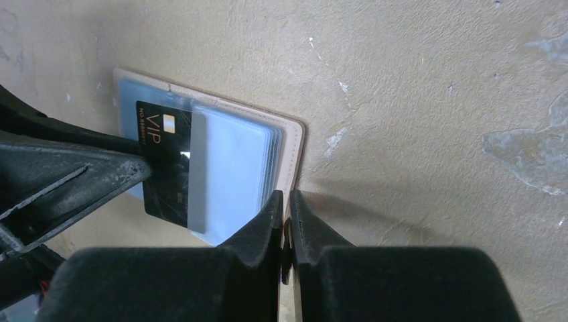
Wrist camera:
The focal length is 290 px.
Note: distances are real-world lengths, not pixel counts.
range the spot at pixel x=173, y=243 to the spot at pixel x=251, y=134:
14.2 centimetres.
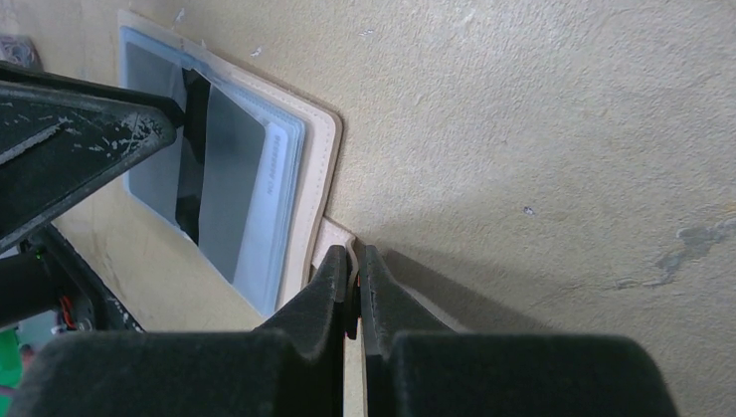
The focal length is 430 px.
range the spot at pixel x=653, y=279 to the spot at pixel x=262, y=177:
13.3 centimetres.
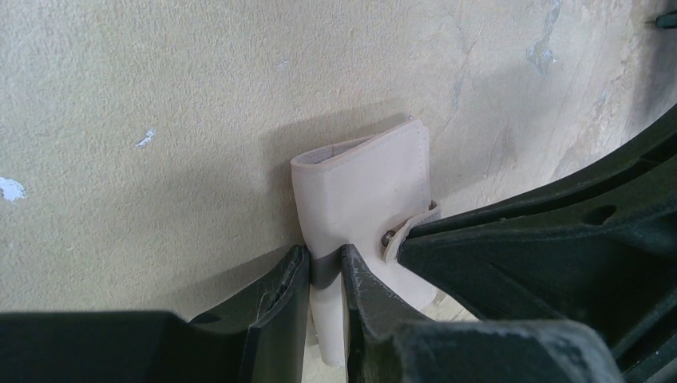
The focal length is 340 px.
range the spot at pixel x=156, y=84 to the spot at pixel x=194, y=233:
5.3 centimetres.
